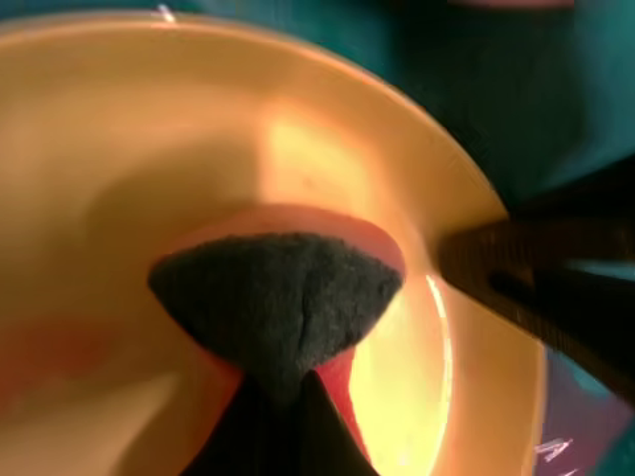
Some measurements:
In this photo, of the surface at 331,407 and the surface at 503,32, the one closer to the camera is the surface at 331,407.
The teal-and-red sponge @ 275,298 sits 8.5 centimeters from the camera.
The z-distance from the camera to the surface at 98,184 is 9.1 centimeters.
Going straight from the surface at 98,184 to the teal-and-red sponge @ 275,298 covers 4.7 centimeters.
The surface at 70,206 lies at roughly 9.0 centimeters from the camera.
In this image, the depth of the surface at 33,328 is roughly 9.1 centimeters.
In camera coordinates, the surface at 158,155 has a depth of 9.3 centimeters.
